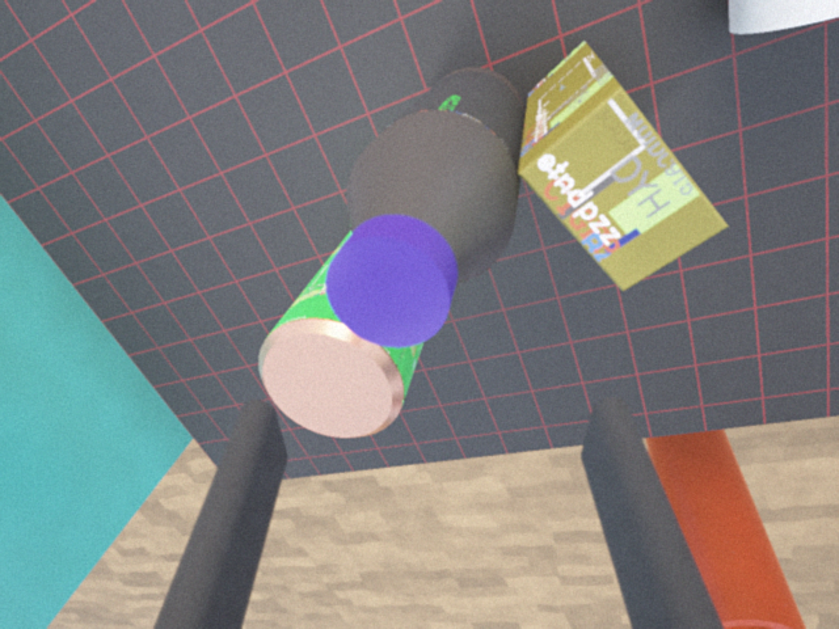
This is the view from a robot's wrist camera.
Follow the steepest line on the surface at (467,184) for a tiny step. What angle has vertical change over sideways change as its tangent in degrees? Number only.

67

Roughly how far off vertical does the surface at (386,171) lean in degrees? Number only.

23

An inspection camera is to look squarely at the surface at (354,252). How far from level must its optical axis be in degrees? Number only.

89

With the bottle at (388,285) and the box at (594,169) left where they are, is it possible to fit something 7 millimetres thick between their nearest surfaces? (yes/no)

No.

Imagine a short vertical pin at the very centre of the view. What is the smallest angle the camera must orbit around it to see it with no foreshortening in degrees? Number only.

55

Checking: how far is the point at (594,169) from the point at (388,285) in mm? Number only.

66

